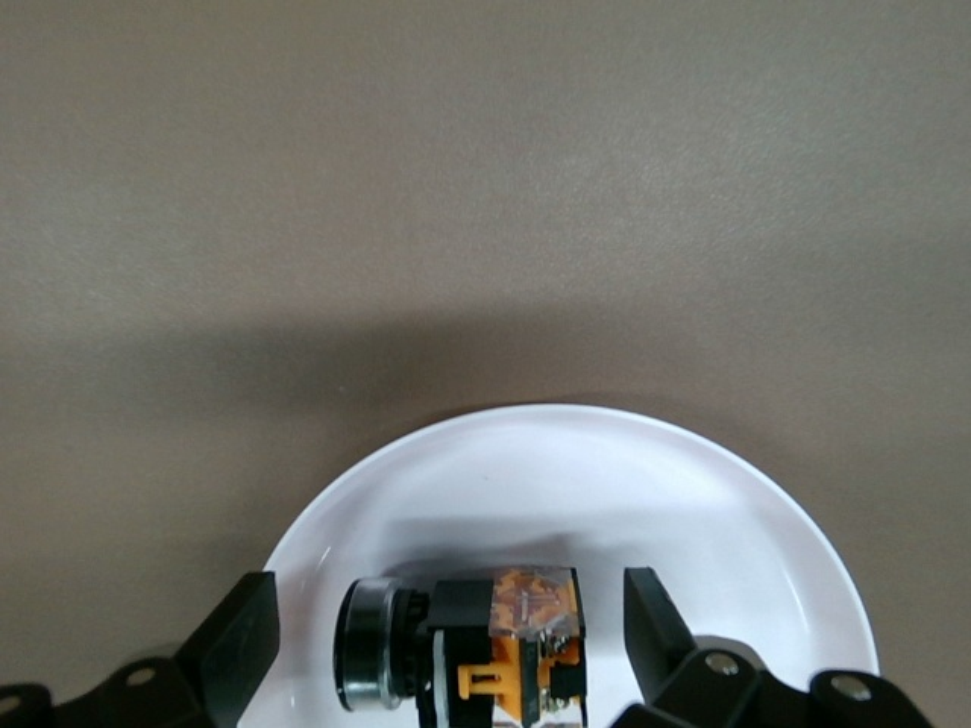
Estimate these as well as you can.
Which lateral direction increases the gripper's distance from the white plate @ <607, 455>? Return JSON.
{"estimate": "left"}
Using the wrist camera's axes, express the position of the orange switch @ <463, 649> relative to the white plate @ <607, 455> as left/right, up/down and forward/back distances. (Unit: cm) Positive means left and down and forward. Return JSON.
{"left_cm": 4.1, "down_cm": 4.7, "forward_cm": -1.9}
